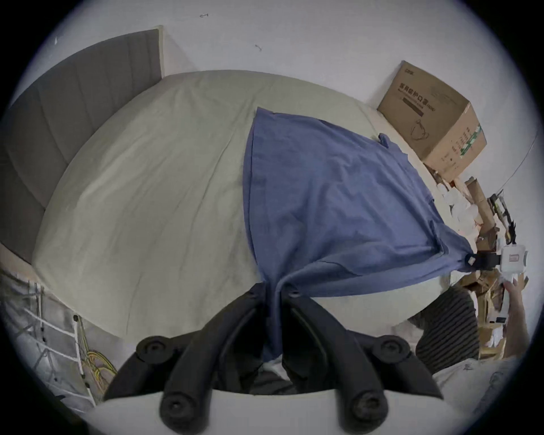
As the crow flies, the surface at x=187, y=149 to the surface at x=182, y=304 is 27.2 centimetres.
Of the surface at x=187, y=149 and the surface at x=197, y=230, nearest the camera position is the surface at x=197, y=230.
Of the surface at x=278, y=241 and the surface at x=400, y=176, the shallower in depth is the surface at x=278, y=241.
The image puts the surface at x=182, y=304 at a depth of 15.5 centimetres.
The z-distance from the camera to the surface at x=272, y=102 is 44.5 centimetres.
Looking through the camera, the surface at x=274, y=168 is about 27.9 centimetres away.
The surface at x=278, y=241 and the surface at x=400, y=176 are 43.1 centimetres apart.
